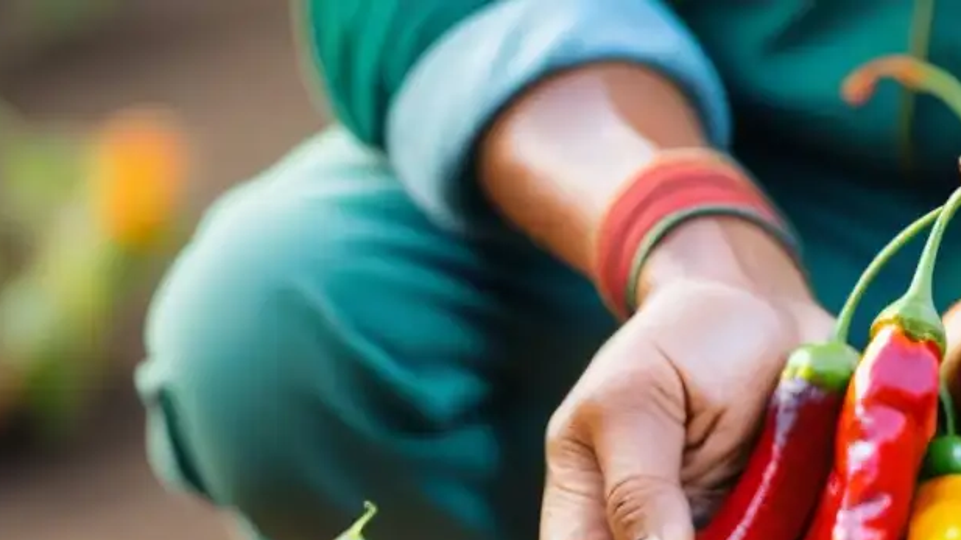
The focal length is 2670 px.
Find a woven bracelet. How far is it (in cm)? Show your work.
Pixel: (672, 210)
Edge pixels: (594, 259), (749, 178)
Apparent size = √((749 − 594)² + (259 − 178)²) = 175 px
Actual size ≈ 6.0 cm
Distance = focal length × actual size ÷ apparent size = 2670 × 6.0 ÷ 175 = 91.5 cm
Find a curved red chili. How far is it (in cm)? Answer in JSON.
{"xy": [857, 494], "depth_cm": 81.0}
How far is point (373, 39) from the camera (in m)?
1.000
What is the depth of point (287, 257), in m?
1.040
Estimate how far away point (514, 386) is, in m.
1.129
